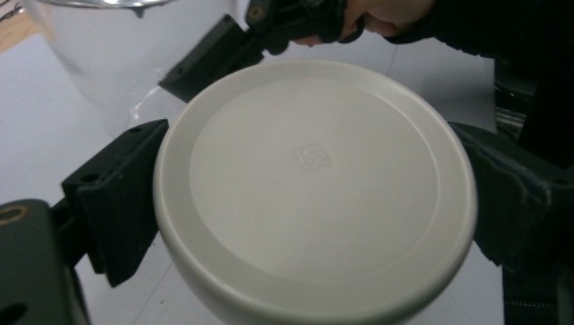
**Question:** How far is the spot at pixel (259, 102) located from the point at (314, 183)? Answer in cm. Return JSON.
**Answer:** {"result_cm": 3.0}

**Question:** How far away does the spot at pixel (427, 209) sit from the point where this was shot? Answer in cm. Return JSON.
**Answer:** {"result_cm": 7.0}

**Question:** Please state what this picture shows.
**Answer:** The picture shows a round, off-white object held between the dark jaws of a gripper above a pale surface, with a transparent container behind it.

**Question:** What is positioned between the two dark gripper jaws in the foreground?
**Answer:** A round, off-white object is positioned between the jaws.

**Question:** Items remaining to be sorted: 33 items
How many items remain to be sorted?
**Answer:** There are 33 items remaining to be sorted.

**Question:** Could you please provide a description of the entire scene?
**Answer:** A close-up view shows dark gripper jaws on either side of a smooth, pale, circular object with a faint square mark near its centre. Behind it, a clear container stands on a light-coloured surface. Another dark gripping device and part of a person's hand are visible near the top.

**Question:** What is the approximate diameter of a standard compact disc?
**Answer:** A standard compact disc is approximately 12 centimetres in diameter.

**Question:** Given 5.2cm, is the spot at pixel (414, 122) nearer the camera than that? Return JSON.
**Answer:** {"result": false}

